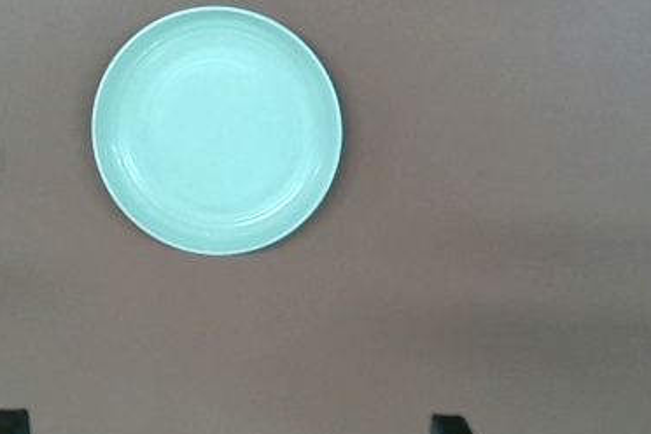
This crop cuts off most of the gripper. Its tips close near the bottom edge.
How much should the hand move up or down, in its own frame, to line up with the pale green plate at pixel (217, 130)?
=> 5.7 centimeters up.
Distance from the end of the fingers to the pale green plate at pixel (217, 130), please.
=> 40.8 centimeters.
